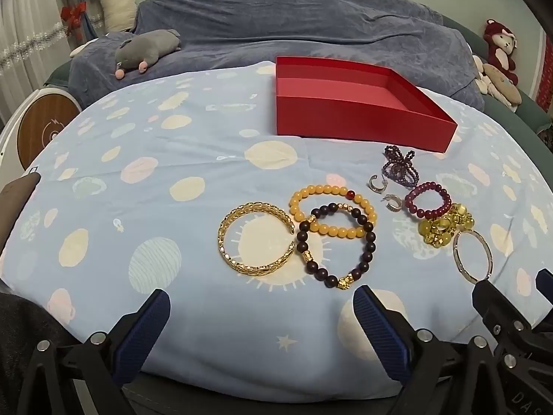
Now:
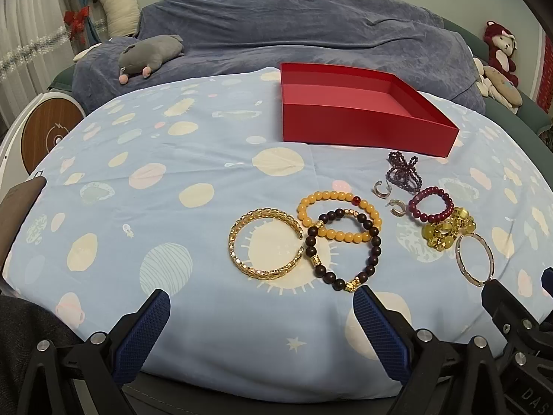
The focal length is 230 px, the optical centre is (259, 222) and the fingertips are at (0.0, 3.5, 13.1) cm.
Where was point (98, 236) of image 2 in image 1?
[89, 231]
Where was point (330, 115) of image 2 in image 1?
[325, 108]
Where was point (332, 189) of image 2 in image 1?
[326, 183]
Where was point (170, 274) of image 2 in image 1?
[159, 269]
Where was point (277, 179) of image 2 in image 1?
[269, 172]
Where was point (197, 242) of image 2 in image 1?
[186, 237]
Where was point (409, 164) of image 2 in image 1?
[406, 159]
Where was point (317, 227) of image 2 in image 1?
[309, 222]
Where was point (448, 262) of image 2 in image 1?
[445, 259]
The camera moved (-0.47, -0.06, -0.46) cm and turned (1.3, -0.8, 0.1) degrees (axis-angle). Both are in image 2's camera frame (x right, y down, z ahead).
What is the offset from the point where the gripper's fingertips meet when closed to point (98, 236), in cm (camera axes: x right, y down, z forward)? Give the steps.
Match in image 1: (89, 231)
Lens distortion: too large to triangulate
Depth by eye ≈ 18.6 cm
Right of the camera ≈ -16.0 cm
Down from the camera ≈ 1.5 cm
From the fingertips = (right, down, depth) - fingertips = (-16.0, 1.5, 18.6) - (0.0, 3.5, 13.1) = (-16.0, -2.0, 5.5) cm
Would the fingertips close on that exact spot? no
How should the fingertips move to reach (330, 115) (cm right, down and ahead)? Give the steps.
Match in image 1: (325, 108)
Lens distortion: too large to triangulate
Depth by eye ≈ 22.1 cm
Right of the camera ≈ 7.6 cm
Down from the camera ≈ -11.5 cm
From the fingertips = (right, down, depth) - fingertips = (7.6, -11.5, 22.1) - (0.0, 3.5, 13.1) = (7.6, -15.0, 9.0) cm
Would the fingertips close on that exact spot? no
